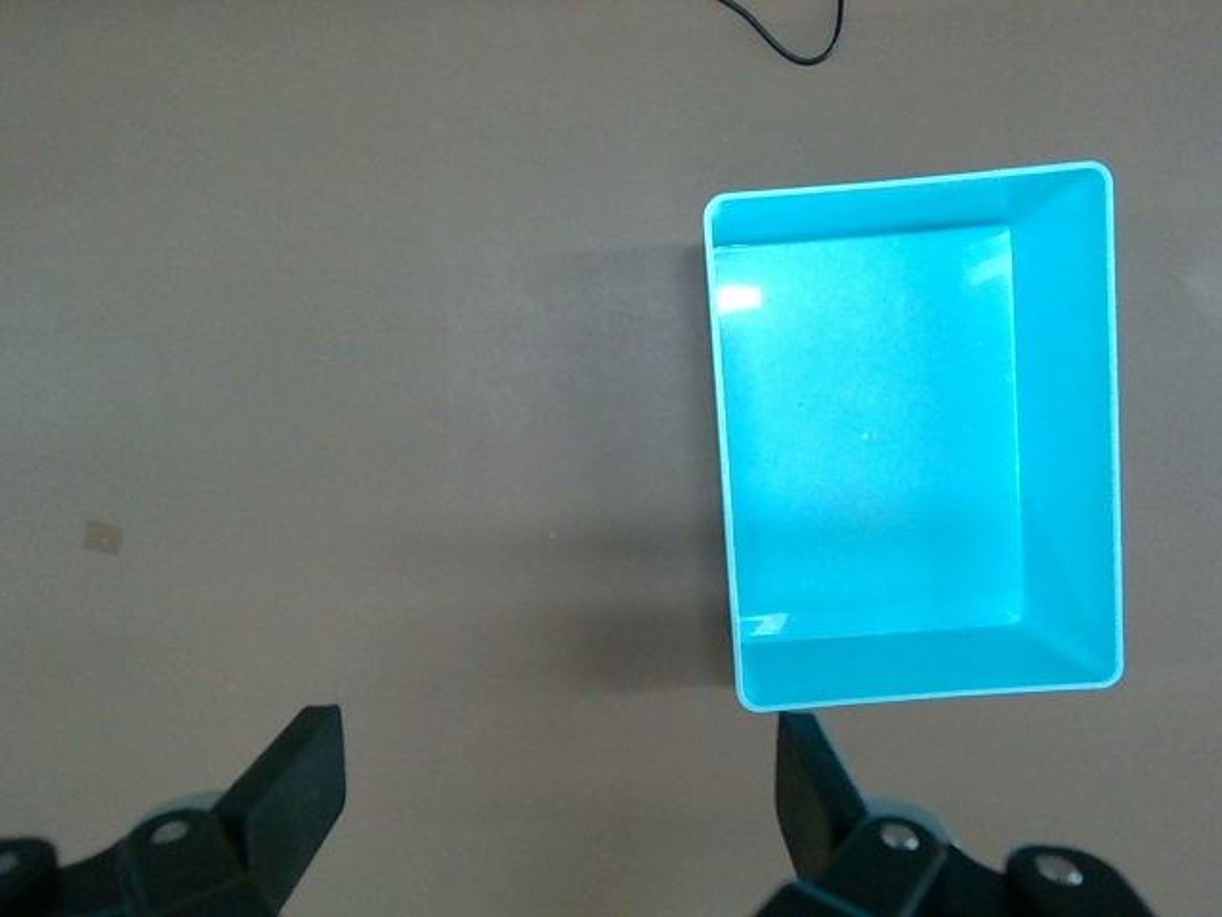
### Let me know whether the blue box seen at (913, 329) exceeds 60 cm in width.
no

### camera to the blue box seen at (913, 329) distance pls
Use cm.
53.7 cm, roughly.

